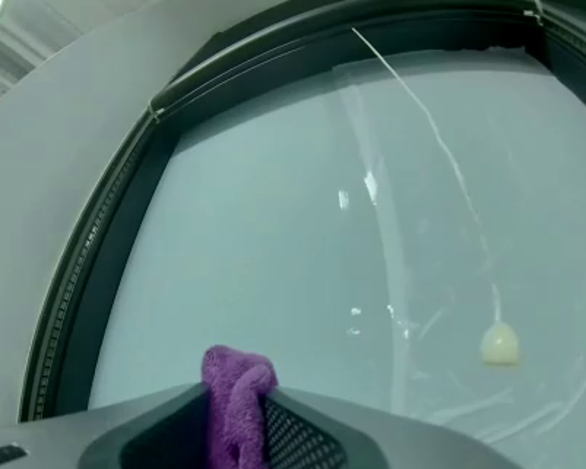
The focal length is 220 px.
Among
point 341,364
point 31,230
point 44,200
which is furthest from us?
point 44,200

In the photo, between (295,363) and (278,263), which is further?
(278,263)

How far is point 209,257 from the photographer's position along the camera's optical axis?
0.253 m

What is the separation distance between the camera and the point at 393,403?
126mm

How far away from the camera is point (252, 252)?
0.236 metres

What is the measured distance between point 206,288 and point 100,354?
0.237 metres

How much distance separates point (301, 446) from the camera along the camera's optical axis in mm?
58

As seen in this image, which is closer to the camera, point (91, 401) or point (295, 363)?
point (295, 363)

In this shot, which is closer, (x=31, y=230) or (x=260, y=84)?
(x=31, y=230)

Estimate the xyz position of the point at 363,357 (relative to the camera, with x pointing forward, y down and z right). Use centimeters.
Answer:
(15.0, 8.8, 5.6)

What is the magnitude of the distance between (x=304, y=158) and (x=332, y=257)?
0.147 meters

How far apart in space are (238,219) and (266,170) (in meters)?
0.083

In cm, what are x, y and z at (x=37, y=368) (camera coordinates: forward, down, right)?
(13.8, 17.9, -35.5)

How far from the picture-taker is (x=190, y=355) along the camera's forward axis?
0.188 metres

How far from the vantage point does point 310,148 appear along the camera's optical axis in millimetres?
296

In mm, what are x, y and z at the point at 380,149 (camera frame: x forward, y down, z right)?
(255, -97, 101)

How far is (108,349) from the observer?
8.89 inches

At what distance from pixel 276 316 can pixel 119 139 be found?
1.865 ft

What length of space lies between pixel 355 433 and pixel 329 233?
0.178 meters

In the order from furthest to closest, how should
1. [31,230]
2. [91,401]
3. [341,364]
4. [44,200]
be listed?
[44,200], [31,230], [91,401], [341,364]

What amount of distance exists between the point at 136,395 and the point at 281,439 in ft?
0.778

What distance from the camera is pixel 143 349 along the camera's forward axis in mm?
209

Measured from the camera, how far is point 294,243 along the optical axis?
0.225 metres
